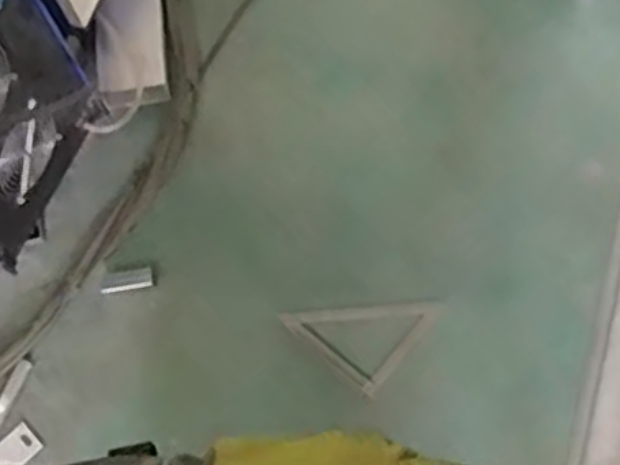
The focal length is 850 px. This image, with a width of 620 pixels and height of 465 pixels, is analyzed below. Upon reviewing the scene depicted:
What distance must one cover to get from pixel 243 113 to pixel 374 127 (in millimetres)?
232

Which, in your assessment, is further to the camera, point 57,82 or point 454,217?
point 454,217

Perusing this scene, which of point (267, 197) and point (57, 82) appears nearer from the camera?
point (57, 82)

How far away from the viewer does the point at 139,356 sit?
4.572 ft

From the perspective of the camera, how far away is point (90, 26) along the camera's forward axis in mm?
1464

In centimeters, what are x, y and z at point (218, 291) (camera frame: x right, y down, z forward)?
(-15.2, 9.8, 143.3)

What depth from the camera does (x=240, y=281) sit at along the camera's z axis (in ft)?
4.721

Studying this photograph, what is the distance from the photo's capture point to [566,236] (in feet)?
4.503

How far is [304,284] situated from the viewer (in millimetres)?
1434

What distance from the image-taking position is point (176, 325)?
4.641ft

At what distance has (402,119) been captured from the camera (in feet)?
4.930

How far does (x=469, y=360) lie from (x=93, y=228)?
0.661 metres

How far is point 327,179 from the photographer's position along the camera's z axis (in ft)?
4.846

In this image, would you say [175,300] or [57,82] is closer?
[57,82]

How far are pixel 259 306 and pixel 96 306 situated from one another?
26.7cm

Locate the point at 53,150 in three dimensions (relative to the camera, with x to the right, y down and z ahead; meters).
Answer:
(-0.405, -0.129, 1.361)

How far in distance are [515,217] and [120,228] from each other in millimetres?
660

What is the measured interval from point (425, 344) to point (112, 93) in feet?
2.215

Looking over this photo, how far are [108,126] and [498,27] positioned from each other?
726 mm

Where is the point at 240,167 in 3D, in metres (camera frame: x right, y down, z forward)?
(-0.120, -0.113, 1.481)

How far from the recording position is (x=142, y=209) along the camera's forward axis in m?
1.455
